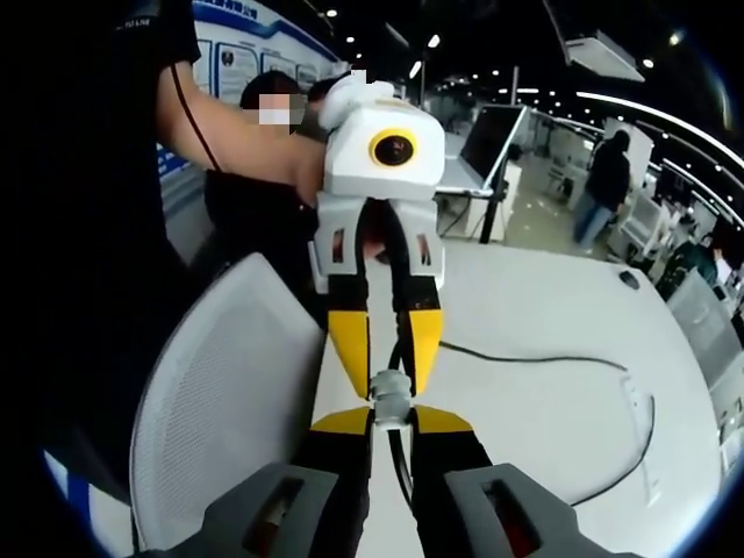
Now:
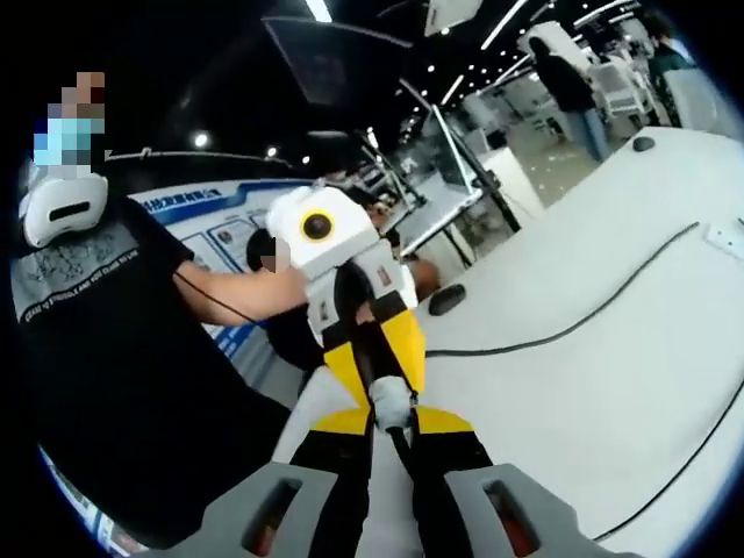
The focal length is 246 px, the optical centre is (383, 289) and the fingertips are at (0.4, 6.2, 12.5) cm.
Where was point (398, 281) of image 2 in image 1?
[437, 266]
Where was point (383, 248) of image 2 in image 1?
[430, 212]
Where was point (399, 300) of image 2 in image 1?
[433, 290]
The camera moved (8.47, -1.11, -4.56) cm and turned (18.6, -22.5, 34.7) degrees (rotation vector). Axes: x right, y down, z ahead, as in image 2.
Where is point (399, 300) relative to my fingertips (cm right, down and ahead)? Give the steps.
Same point in image 1: (433, 290)
Lens distortion: small
With the camera's turn undone = (433, 290) rotated by (-18.6, 22.5, -34.7) degrees = (563, 307)
Parallax in x = 563 - 399 = 164 px
Pixels from centre = 563 - 383 = 180 px
Depth = (focal length * move right - pixels from centre * move ahead) / parallax = (246 * 8.47 - 180 * (-4.56)) / 164 = (2083.62 - (-820.8)) / 164 = 2904.42 / 164 = 17.7 cm
Right of the camera = (x - centre x) * depth / focal length = (399 - 383) * 17.7 / 246 = 1.2 cm
Down from the camera = (y - centre y) * depth / focal length = (300 - 289) * 17.7 / 246 = 0.8 cm
Offset = (right, down, depth) - fingertips = (1.2, 0.8, 17.7) - (0.4, 6.2, 12.5) = (0.8, -5.4, 5.2) cm
Is that point where the fingertips would close? no
